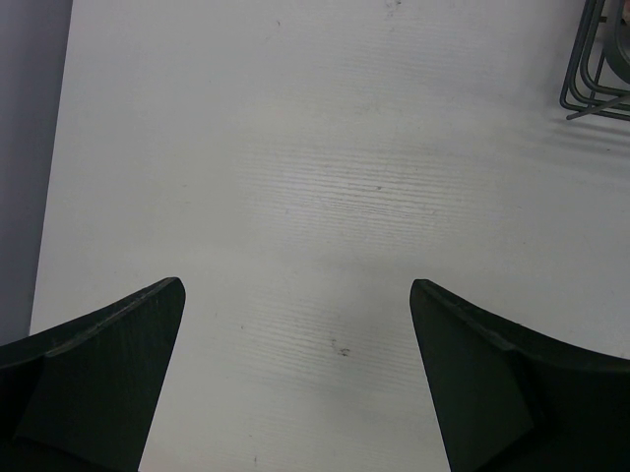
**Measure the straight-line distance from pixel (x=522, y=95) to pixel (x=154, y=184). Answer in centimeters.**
About 30.0 centimeters.

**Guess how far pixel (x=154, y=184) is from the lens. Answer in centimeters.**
About 32.9 centimeters.

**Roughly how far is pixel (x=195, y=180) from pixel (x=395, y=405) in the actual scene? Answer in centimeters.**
About 24.2 centimeters.

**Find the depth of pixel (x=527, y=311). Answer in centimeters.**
About 27.9 centimeters.

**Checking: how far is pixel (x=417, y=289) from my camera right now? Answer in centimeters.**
About 14.3 centimeters.

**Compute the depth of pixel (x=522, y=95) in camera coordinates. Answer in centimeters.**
About 28.0 centimeters.

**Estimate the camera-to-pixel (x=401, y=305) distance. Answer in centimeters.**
About 29.4 centimeters.

